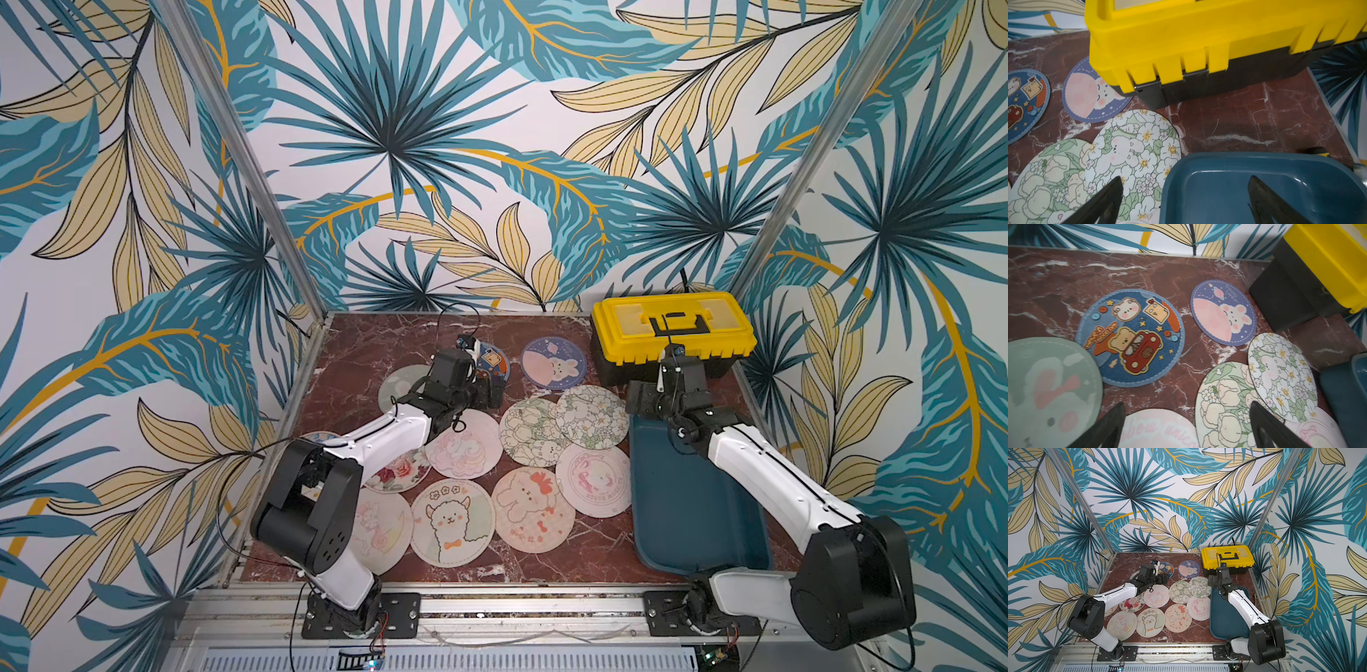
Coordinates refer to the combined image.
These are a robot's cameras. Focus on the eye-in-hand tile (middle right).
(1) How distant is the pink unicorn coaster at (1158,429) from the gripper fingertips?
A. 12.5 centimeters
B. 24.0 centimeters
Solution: A
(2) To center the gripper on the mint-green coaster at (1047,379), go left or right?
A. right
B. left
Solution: B
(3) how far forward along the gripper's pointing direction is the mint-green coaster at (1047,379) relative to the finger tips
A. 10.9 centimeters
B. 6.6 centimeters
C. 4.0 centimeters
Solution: B
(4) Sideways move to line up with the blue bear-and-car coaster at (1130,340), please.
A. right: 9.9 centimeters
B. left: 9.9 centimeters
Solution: B
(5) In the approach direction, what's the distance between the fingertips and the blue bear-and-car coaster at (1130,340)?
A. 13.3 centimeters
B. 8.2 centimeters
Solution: A
